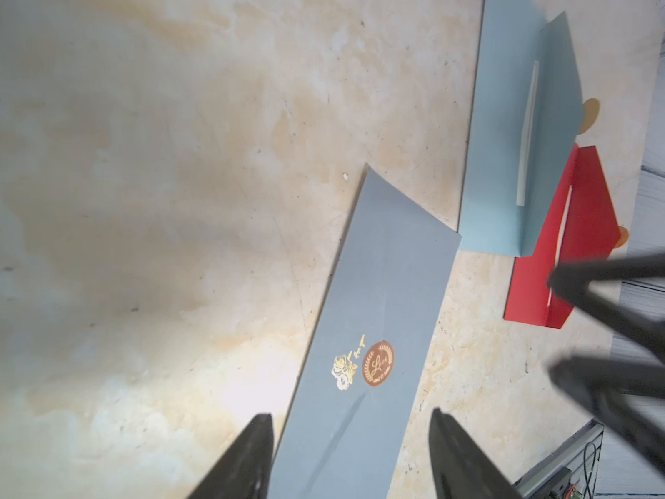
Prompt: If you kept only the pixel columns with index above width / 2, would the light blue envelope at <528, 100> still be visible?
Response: yes

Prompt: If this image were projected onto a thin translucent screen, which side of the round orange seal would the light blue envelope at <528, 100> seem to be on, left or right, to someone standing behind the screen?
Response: left

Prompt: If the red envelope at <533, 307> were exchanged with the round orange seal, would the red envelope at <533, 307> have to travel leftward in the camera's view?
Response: yes

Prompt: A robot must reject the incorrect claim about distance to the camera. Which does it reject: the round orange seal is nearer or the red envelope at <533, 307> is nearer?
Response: the red envelope is nearer

